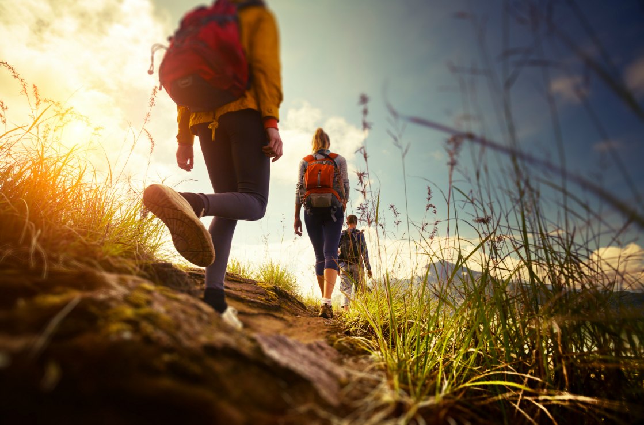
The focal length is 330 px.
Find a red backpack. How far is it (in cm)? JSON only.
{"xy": [320, 181], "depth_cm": 283.9}
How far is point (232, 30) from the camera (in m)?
1.353
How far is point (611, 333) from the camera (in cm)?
119.6
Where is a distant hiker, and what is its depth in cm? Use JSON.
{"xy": [323, 211], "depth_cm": 280.5}
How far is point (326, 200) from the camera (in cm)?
274.0
